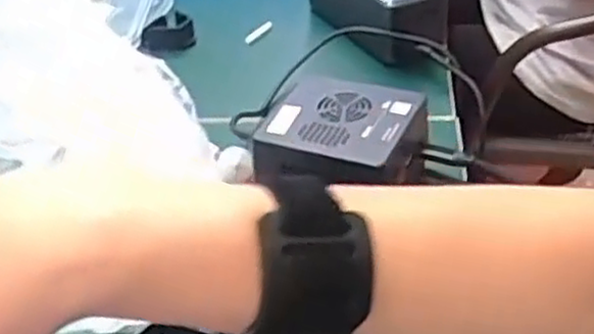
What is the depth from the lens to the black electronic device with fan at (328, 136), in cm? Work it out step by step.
Edges: (255, 129), (427, 137)
Actual size parallel to the image plane ≈ 9.5 cm
Size in pixels = √((427 − 255)² + (137 − 129)²) = 172 px
Focal length ≈ 750 px
Depth = focal length × actual size ÷ size in pixels = 750 × 9.5 ÷ 172 = 41.4 cm
